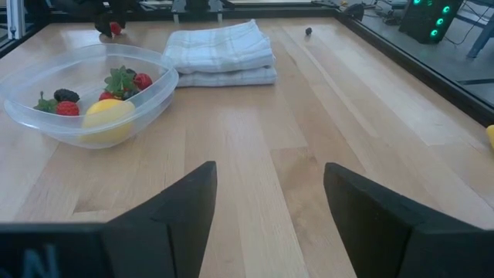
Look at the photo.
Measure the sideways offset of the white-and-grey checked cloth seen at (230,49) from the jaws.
Around 3.5cm to the left.

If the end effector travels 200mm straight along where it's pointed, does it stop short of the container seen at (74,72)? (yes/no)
yes

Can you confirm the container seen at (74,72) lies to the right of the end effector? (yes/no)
no

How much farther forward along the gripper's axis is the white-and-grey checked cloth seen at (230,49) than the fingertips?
30.7cm along the approach axis.

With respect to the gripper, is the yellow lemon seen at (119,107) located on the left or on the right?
Should be left.

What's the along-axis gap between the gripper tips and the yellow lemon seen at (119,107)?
The yellow lemon seen at (119,107): 15.0cm.

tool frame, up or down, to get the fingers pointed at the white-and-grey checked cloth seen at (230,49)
It's up in the gripper's frame.

